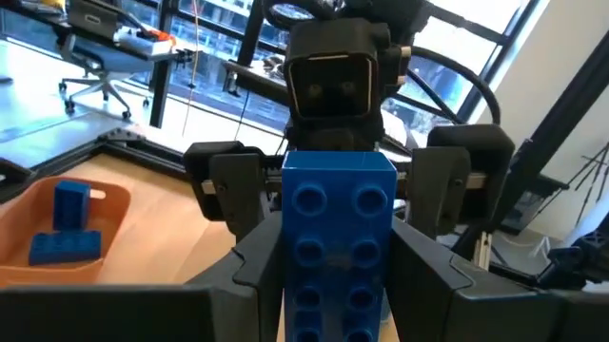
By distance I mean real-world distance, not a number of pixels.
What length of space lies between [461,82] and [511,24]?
0.655 m

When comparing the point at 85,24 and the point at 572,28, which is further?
the point at 572,28

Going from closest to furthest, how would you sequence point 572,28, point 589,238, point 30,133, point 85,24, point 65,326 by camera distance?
point 65,326, point 589,238, point 85,24, point 30,133, point 572,28

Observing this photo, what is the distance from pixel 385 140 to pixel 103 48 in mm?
2546

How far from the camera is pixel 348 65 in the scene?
6.33 inches

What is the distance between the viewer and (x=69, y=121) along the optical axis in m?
2.350

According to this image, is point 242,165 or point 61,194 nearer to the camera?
point 242,165

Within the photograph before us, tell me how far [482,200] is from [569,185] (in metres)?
3.764

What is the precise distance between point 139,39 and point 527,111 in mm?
3215

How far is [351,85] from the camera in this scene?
169 millimetres

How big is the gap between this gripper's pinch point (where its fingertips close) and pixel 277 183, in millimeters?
84

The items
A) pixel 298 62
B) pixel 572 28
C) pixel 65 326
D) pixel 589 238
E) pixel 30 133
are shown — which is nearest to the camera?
pixel 65 326

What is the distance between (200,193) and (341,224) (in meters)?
0.133

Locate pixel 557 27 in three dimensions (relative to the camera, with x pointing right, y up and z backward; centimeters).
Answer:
(212.9, 125.5, -259.7)

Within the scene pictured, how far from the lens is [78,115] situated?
2.471 metres

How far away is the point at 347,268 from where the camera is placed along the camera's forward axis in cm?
9.0

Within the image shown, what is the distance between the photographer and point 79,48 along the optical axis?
2.443 metres

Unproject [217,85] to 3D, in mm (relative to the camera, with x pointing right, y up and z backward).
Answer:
(-956, 936, -3259)

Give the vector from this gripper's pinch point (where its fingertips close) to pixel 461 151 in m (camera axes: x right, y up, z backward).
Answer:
(0.069, 0.031, -0.048)

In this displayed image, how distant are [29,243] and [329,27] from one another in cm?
41.2

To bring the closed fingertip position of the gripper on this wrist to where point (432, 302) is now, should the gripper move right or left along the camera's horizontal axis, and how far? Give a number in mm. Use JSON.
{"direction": "right", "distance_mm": 17}

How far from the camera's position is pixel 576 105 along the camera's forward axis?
476 millimetres

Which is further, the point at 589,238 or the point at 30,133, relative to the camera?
the point at 30,133

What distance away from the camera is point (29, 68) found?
2902 millimetres

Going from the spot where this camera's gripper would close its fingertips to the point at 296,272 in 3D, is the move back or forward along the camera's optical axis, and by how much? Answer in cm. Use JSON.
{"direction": "back", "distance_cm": 1.9}

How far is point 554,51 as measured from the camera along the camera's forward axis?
2.655m

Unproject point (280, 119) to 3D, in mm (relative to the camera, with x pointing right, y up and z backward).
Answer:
(-281, 566, -3182)
